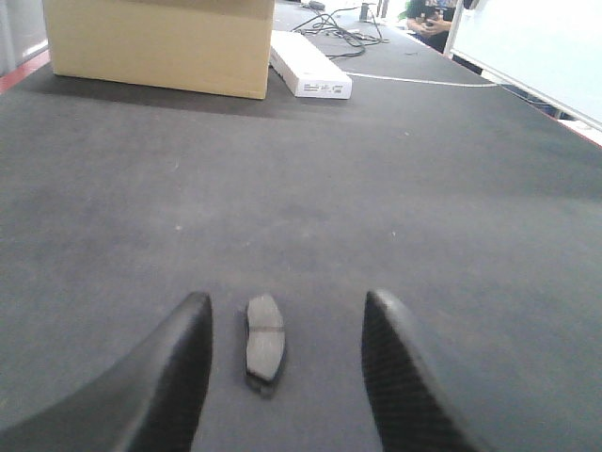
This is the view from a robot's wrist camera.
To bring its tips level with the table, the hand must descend 232 mm.
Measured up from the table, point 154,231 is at 0 mm.
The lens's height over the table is 316 mm.
